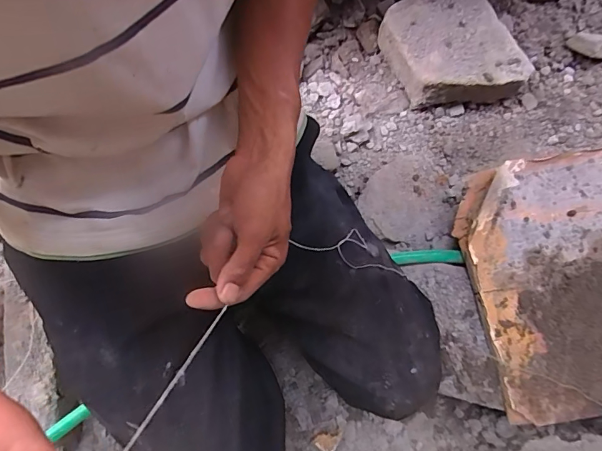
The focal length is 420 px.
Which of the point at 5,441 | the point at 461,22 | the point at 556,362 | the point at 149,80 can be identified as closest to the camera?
the point at 5,441

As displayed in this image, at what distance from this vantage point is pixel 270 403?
0.495 metres

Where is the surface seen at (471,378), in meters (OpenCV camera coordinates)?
(0.249, 0.224, 0.631)

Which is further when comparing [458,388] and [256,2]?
[458,388]

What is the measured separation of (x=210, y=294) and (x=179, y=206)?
0.144 m

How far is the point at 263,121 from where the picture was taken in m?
0.377

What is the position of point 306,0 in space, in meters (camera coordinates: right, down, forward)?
(0.004, -0.210, 0.395)

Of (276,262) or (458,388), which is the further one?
(458,388)

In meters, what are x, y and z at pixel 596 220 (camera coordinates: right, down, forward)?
(0.456, -0.008, 0.676)

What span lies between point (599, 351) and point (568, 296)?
0.082m

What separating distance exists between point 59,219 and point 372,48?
2.305ft

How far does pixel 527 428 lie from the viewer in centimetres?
66.0

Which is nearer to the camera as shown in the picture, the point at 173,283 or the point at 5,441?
the point at 5,441

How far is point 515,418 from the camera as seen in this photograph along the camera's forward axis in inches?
24.05

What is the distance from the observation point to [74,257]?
1.375ft

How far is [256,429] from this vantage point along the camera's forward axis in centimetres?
46.1

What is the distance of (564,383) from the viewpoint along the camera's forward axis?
60.8cm

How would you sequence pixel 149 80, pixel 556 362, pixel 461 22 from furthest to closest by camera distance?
pixel 461 22
pixel 556 362
pixel 149 80

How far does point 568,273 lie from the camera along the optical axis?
25.64 inches

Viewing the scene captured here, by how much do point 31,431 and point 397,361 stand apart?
32.6 centimetres

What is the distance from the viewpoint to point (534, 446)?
0.580 meters

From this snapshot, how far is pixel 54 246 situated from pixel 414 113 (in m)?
0.672
